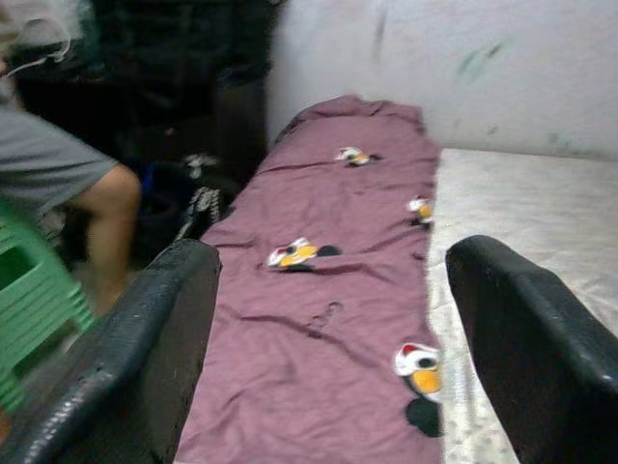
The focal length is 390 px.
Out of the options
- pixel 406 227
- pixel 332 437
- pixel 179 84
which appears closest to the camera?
pixel 332 437

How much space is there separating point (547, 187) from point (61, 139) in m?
1.207

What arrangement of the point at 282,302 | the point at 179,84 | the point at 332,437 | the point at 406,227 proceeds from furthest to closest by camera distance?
the point at 179,84, the point at 406,227, the point at 282,302, the point at 332,437

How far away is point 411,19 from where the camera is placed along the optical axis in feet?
3.863

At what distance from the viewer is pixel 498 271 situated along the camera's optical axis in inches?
3.09

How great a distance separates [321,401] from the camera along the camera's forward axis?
19.52 inches

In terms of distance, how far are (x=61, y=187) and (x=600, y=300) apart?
3.647 ft

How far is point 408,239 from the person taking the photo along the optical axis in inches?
31.34

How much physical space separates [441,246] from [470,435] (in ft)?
1.313

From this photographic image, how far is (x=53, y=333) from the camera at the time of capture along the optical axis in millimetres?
1031

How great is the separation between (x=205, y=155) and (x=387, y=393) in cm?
90.8

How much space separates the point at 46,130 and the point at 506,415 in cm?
107.9

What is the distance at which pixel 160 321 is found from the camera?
0.064m

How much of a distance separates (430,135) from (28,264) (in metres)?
1.209

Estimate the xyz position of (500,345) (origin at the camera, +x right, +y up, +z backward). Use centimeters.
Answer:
(3.8, -2.4, -7.7)

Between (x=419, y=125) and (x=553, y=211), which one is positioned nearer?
(x=553, y=211)

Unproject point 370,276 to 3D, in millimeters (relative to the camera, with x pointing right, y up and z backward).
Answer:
(107, -91, -684)

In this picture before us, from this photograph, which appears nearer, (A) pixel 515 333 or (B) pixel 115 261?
(A) pixel 515 333

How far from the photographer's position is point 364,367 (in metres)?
0.530

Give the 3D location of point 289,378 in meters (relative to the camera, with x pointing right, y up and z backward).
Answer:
(-0.026, -0.205, -0.524)

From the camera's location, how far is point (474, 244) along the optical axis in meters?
0.093

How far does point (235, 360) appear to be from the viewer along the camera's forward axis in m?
0.549

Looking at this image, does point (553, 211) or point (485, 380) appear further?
point (553, 211)
